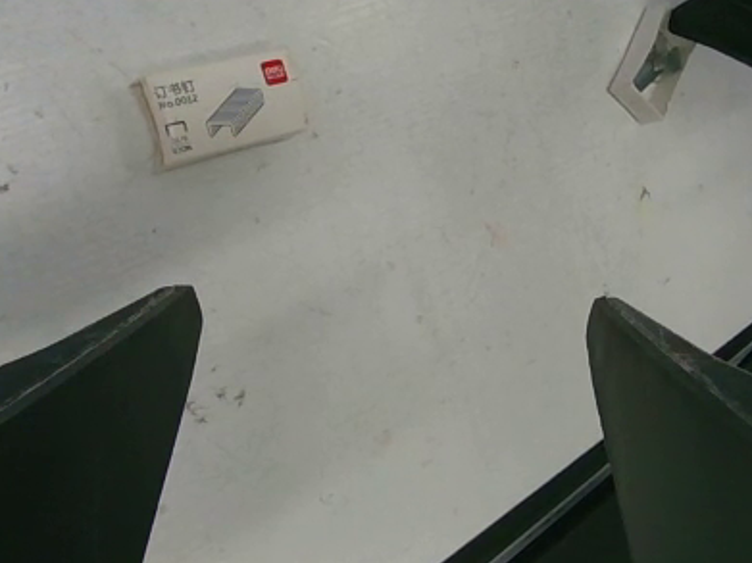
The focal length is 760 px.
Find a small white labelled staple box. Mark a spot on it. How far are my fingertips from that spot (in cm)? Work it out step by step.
Where the fingertips would meet: pixel (389, 312), depth ≈ 14.9 cm
Small white labelled staple box: pixel (212, 106), depth ≈ 25.1 cm
Ahead = object depth - fingertip depth = 25.1 - 14.9 = 10.2 cm
Right of the fingertips ≈ -6.2 cm
Down from the fingertips ≈ -5.7 cm
Distance = sqrt(ahead^2 + right^2 + down^2) = sqrt(10.2^2 + (-6.2)^2 + (-5.7)^2) = 13.2 cm
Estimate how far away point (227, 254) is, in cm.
27.3
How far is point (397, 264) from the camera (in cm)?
31.2
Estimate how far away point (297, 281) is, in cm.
28.9
